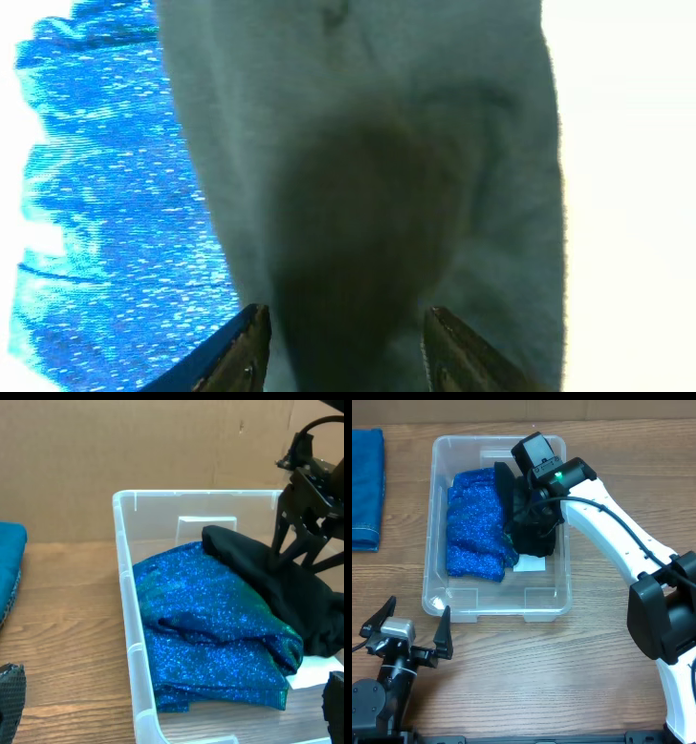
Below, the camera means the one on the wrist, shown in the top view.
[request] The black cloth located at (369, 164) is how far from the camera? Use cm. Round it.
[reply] Approx. 12 cm.
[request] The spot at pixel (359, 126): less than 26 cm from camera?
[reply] Yes.
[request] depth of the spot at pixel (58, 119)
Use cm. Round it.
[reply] Approx. 14 cm.
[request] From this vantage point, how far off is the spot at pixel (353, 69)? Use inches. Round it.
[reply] Approx. 5 in.
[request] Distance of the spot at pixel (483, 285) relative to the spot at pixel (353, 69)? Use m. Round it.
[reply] Approx. 0.09 m.
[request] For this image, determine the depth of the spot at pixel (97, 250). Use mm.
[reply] Approx. 135 mm.
